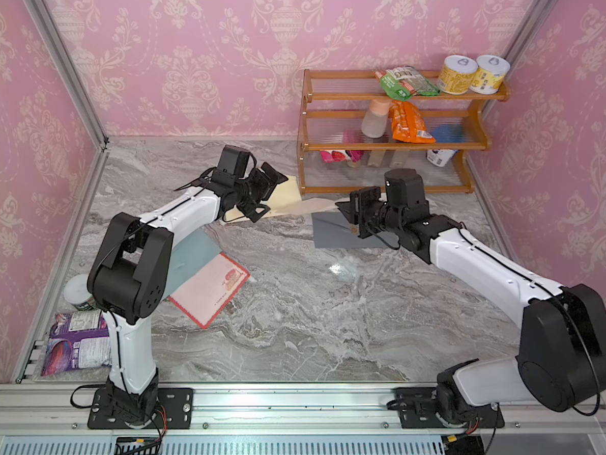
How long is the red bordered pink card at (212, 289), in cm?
16.8
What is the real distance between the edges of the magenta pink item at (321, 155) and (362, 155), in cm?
11.7
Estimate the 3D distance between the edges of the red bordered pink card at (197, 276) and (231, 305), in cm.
11.1
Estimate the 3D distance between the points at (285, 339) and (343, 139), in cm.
53.9
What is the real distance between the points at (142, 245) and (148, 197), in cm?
54.9
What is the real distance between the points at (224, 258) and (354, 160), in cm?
45.2
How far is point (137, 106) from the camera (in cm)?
117.0
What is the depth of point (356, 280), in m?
0.930
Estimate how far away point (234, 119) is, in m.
1.205
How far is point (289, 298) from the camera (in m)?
0.898
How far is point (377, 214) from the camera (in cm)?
74.7
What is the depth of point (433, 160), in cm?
112.6
